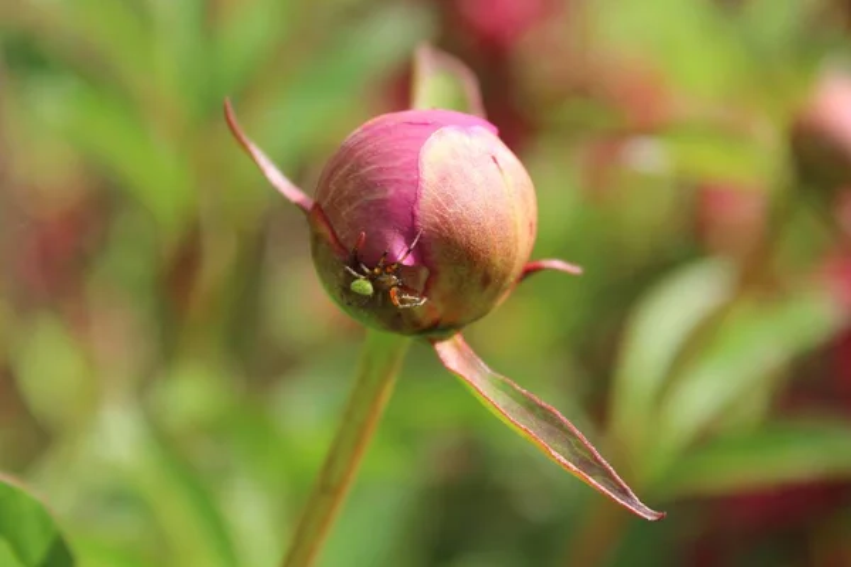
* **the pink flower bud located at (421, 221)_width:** 0.030 m
